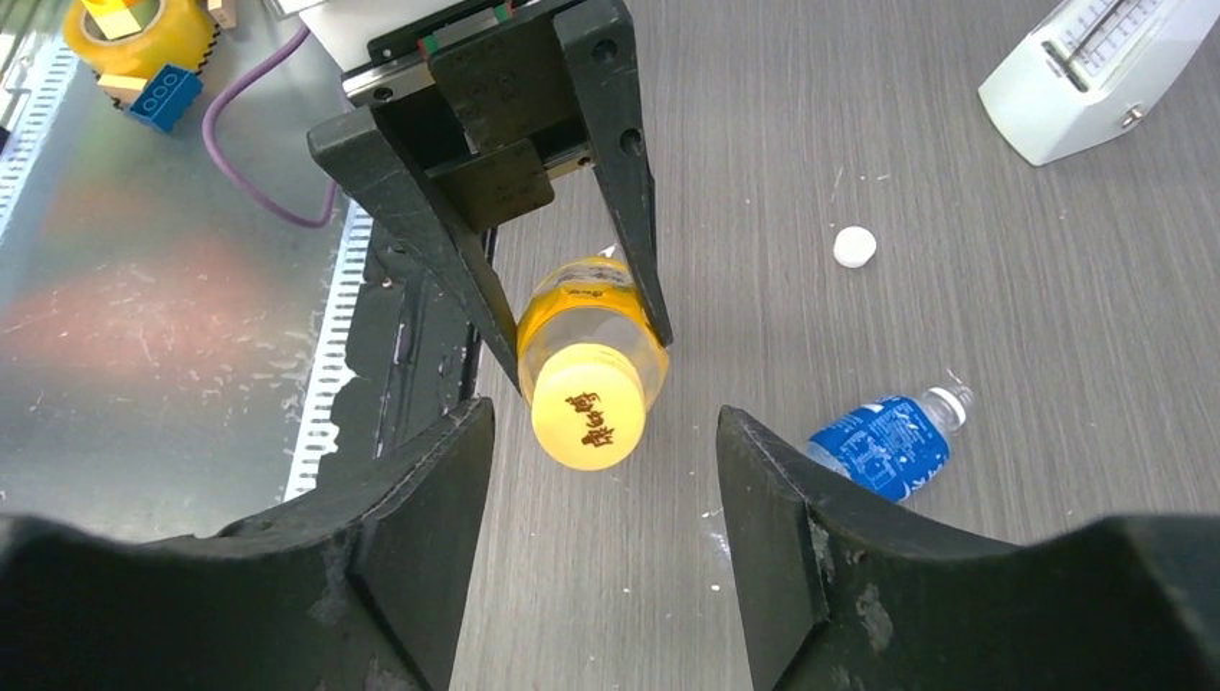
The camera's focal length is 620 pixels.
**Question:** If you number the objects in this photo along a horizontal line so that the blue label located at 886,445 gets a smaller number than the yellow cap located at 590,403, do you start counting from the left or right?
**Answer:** Right

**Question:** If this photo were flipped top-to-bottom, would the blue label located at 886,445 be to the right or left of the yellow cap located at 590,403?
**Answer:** Right

